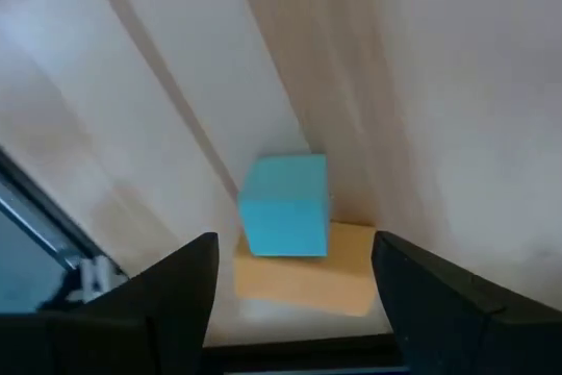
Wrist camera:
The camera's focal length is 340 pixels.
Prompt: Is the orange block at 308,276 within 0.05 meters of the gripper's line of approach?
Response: Yes

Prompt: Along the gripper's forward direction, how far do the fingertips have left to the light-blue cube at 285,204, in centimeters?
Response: 1.0 centimeters

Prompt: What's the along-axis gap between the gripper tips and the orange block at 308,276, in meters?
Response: 0.019 meters

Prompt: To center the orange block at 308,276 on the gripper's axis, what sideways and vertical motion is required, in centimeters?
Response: 0.6 centimeters to the right, 2.4 centimeters down

